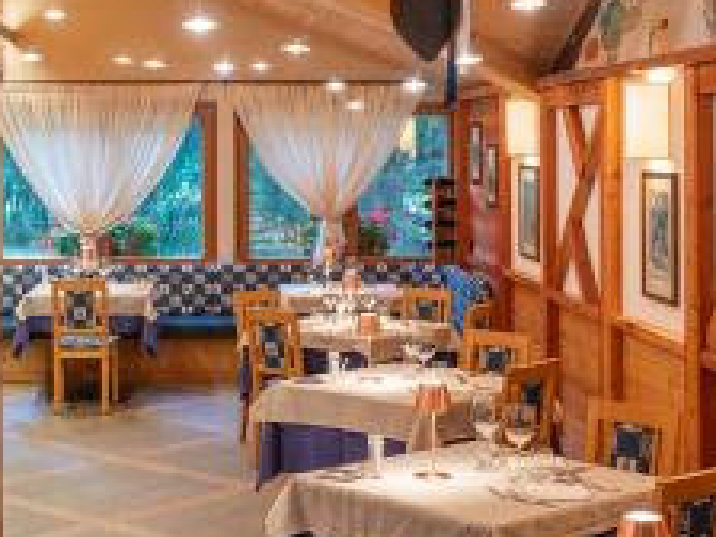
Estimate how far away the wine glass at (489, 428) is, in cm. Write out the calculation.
Endpoints: (483, 398), (496, 465)
Physical size ≈ 24.1 cm
Size in the image = √((496 - 483)² + (465 - 398)²) = 68 px
Focal length ≈ 1280 px
Depth = focal length · physical size / size in the image = 1280 · 24.1 / 68 = 453.6 cm
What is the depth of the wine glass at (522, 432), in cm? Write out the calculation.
Endpoints: (520, 404), (520, 455)
Physical size ≈ 18.1 cm
Size in the image = 455 - 404 = 51 px
Depth = focal length · physical size / size in the image = 1280 · 18.1 / 51 = 454.3 cm
